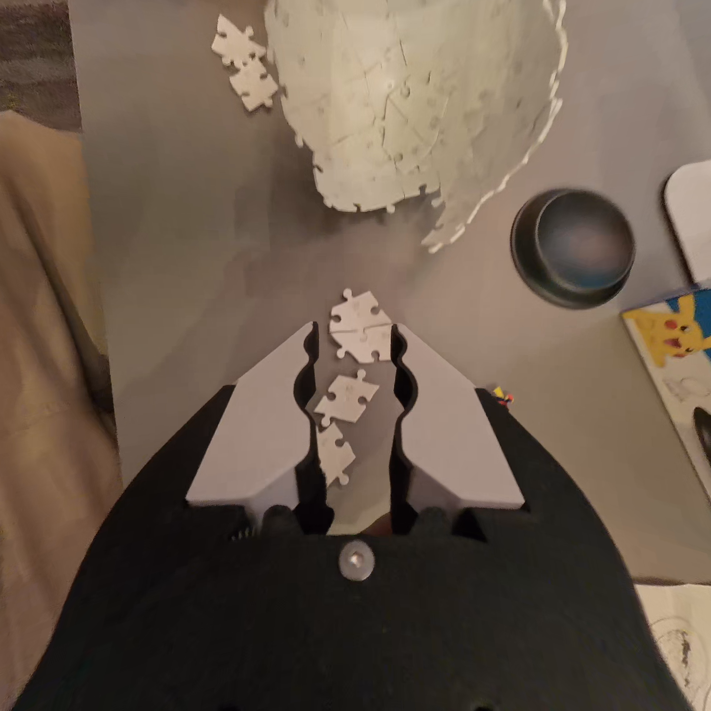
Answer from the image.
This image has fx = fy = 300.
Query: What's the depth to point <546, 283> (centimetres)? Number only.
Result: 20
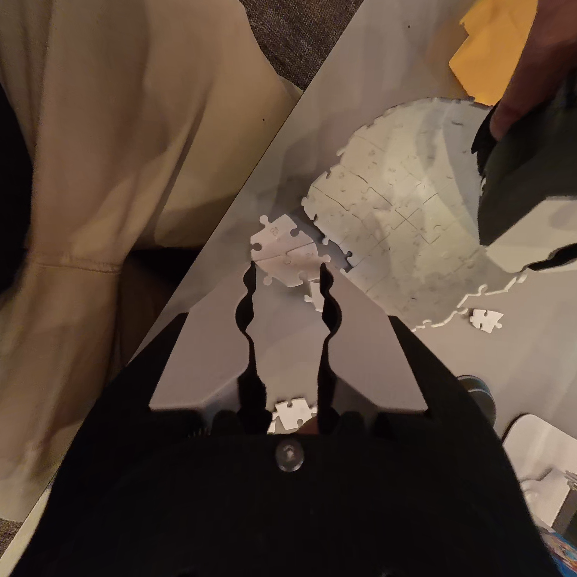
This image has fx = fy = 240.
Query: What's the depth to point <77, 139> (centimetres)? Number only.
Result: 15
